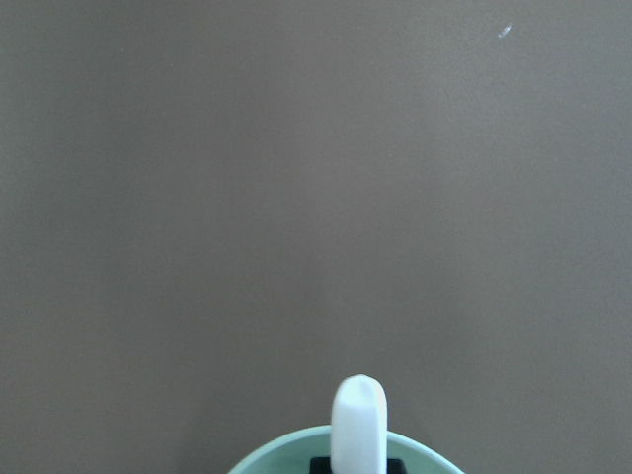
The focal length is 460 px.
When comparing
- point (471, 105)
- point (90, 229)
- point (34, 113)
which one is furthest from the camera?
point (34, 113)

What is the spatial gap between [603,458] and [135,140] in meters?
0.30

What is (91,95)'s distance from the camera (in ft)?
0.97

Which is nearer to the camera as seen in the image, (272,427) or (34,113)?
(272,427)

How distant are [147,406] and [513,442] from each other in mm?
190

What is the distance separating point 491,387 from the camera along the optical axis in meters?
0.23

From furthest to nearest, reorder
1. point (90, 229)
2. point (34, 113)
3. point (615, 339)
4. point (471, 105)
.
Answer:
point (34, 113), point (90, 229), point (471, 105), point (615, 339)

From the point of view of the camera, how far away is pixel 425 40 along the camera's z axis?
268 millimetres

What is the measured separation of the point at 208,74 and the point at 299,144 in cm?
7.7

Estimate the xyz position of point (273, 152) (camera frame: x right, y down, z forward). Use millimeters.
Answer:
(-26, -49, 269)

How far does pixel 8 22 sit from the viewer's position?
0.32 m

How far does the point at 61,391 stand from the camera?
0.851 feet

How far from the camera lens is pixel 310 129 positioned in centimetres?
26.8

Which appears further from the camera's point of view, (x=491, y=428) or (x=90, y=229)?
(x=90, y=229)

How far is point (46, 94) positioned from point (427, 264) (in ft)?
0.88

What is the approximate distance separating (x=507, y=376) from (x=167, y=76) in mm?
263

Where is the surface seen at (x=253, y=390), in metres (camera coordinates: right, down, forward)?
(-0.034, 0.083, 0.244)

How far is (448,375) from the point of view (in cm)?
23.1

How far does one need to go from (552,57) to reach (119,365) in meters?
0.30

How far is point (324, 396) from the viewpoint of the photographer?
0.780ft

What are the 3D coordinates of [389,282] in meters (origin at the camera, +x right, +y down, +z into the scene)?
(0.039, 0.025, 0.244)

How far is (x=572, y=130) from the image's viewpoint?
0.806ft
